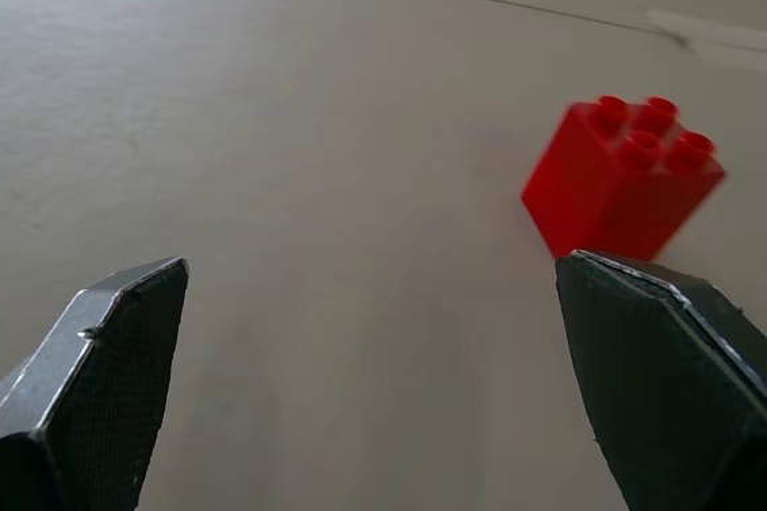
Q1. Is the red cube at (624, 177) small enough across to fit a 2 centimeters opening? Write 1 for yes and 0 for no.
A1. 0

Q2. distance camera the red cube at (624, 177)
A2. 0.137 meters

